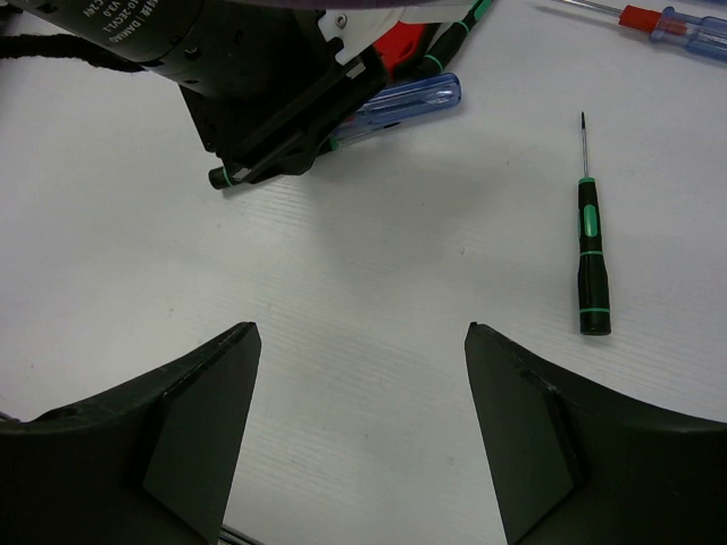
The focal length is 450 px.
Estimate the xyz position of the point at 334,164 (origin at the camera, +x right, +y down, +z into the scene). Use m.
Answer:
(-0.018, -0.078, 0.328)

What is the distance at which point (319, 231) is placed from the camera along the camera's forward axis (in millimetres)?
320

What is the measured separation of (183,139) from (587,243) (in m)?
0.31

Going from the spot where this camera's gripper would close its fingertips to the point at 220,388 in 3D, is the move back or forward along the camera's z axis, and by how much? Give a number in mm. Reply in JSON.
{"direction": "back", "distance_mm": 37}

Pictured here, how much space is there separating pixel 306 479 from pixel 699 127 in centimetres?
33.2

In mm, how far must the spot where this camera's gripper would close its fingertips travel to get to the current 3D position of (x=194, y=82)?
125

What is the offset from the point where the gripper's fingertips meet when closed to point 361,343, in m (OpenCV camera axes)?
(0.001, 0.027, 0.148)

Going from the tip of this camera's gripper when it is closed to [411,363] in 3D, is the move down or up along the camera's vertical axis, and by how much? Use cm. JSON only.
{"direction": "down", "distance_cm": 3.9}

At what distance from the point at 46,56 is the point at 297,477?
1.463ft

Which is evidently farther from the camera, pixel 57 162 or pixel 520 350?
pixel 57 162

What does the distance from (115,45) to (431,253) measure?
208mm

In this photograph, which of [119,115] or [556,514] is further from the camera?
[119,115]

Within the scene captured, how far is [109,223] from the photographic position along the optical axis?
0.36 m

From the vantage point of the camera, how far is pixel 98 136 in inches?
15.20

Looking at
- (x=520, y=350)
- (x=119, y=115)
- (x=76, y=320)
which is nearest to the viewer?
(x=520, y=350)

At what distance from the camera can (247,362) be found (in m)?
0.14

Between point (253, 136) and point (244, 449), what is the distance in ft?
0.67

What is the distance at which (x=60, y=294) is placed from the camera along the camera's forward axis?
1.186ft

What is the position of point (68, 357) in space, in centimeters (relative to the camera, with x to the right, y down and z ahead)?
(-22.9, 6.8, 34.8)

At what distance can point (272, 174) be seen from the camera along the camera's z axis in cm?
28.3

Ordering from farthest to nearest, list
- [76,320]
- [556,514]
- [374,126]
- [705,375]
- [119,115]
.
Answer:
1. [119,115]
2. [76,320]
3. [374,126]
4. [705,375]
5. [556,514]

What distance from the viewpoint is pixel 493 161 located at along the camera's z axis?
0.986 ft

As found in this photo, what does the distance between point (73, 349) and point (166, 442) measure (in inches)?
12.92

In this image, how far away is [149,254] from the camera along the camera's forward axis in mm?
349

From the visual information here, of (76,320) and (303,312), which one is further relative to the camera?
(76,320)

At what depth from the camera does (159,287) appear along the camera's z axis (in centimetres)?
34.1

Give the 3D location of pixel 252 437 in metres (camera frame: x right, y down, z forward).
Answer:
(-0.072, 0.113, 0.301)
